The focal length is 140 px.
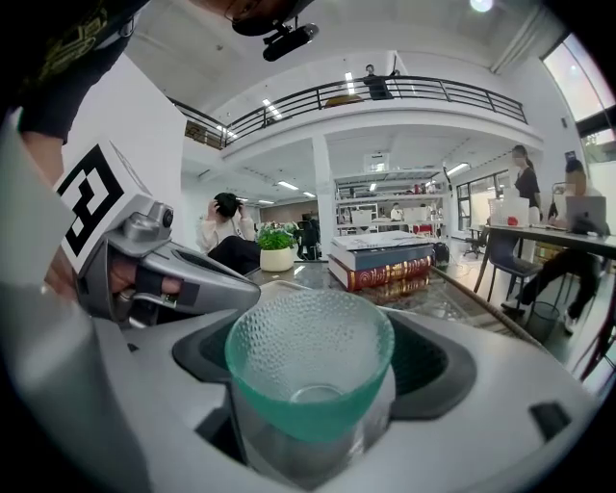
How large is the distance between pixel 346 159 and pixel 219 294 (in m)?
4.47

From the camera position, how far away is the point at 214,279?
0.338ft

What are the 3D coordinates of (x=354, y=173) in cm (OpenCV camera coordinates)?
(70.1, -113.6, 222.6)

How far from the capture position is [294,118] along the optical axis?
7.115ft

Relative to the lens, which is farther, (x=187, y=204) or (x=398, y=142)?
(x=187, y=204)

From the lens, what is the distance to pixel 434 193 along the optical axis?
2.02m

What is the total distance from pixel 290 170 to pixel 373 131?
2925 mm

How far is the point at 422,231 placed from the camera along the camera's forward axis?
4365 mm

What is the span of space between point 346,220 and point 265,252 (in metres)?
2.19

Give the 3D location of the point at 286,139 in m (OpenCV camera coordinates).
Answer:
(-0.492, -1.944, 2.375)

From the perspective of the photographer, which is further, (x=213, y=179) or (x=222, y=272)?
(x=213, y=179)

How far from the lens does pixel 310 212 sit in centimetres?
611.3

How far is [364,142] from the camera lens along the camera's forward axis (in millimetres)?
2828

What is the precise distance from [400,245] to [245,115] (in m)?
4.46

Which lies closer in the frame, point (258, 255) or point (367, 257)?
point (367, 257)

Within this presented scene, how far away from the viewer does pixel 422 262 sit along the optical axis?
345 millimetres

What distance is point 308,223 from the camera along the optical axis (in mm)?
2960
